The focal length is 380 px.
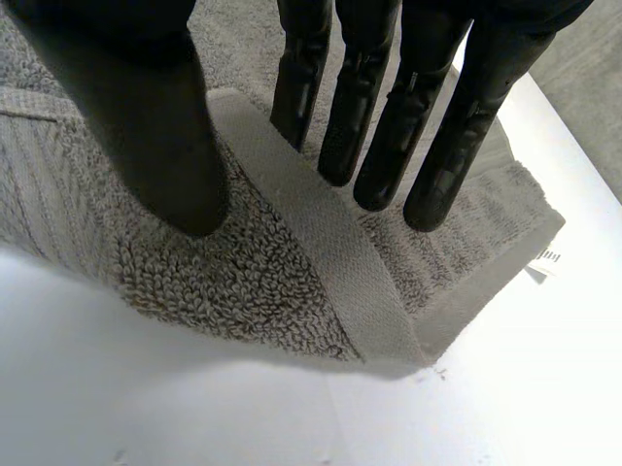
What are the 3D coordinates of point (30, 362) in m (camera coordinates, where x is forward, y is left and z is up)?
(0.096, 0.070, -0.034)

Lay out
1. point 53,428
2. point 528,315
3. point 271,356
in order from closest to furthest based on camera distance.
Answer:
point 53,428 → point 271,356 → point 528,315

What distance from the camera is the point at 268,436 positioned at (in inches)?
4.63

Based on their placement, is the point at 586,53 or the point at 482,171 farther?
the point at 586,53

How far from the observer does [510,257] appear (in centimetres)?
23.7

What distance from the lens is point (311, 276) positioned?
0.420 feet

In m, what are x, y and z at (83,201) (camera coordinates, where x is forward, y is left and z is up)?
(0.112, 0.066, 0.008)

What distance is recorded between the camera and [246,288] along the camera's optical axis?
0.402 feet

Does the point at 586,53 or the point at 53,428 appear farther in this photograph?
the point at 586,53

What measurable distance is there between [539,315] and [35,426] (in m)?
0.25

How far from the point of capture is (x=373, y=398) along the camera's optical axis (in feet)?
0.47

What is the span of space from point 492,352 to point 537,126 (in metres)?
0.36

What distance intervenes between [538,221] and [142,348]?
0.28 m

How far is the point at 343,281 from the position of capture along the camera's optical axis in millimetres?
133

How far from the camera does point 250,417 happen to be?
0.12 m

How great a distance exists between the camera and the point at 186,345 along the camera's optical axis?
117 millimetres

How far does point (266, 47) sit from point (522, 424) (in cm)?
23.0

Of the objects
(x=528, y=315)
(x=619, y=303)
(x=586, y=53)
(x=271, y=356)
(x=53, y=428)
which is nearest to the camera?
(x=53, y=428)

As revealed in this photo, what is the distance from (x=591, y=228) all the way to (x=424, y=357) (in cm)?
32.2

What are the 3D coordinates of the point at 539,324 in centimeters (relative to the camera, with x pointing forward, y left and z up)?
(22.9, -14.0, -5.7)

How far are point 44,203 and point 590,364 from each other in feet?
1.00

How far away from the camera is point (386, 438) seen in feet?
0.46
